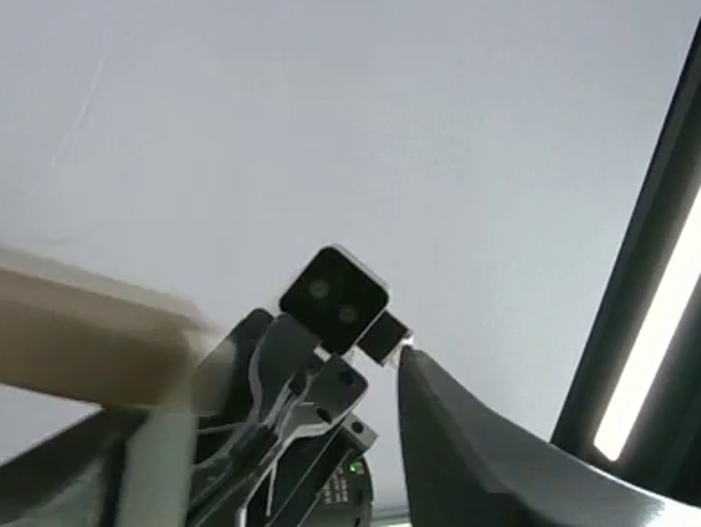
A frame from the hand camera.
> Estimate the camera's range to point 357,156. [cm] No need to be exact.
74 cm
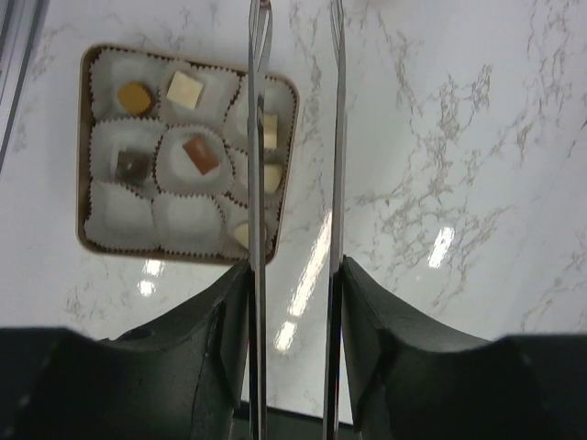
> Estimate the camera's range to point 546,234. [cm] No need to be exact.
47 cm
